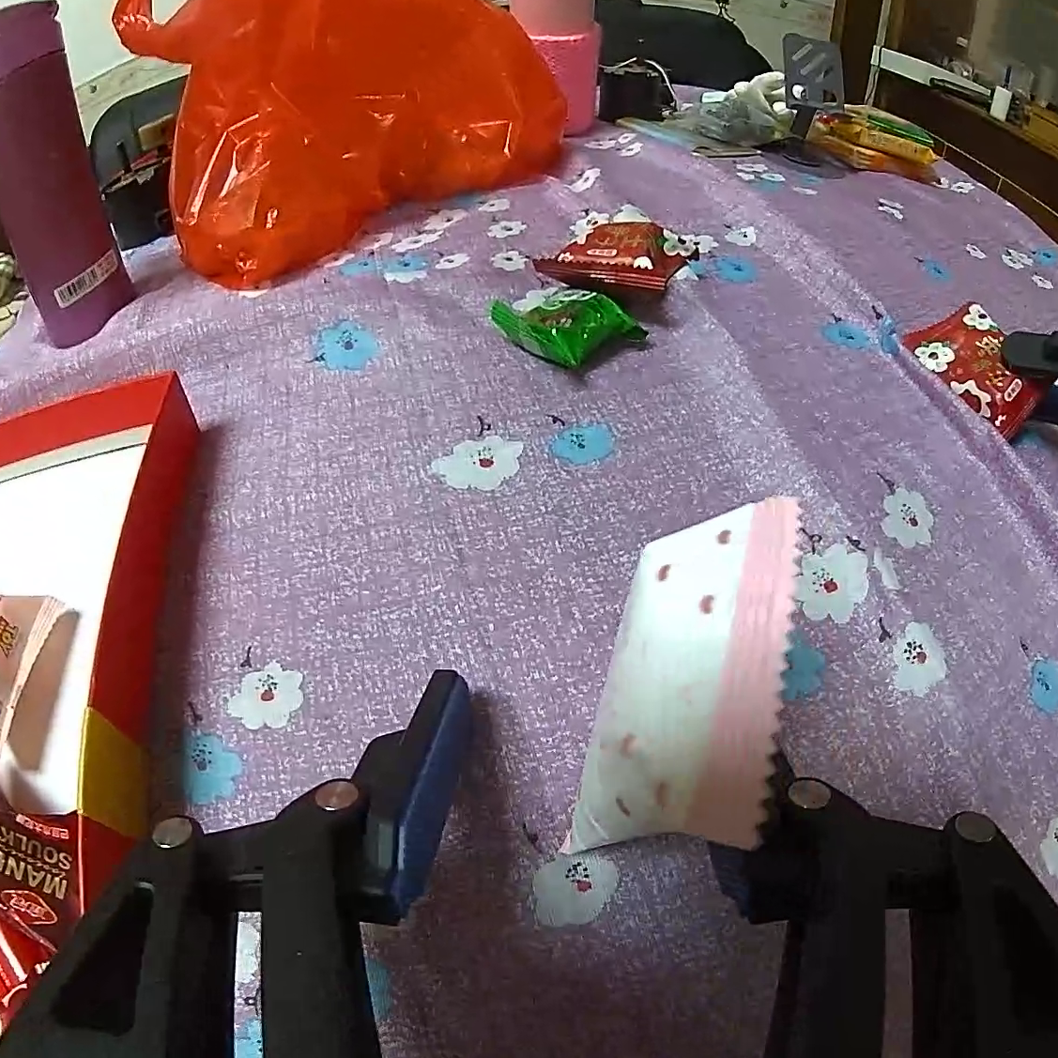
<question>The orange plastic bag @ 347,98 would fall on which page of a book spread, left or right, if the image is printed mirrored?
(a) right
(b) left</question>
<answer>(a)</answer>
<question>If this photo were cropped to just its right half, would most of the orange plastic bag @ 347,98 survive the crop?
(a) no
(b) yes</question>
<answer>(a)</answer>
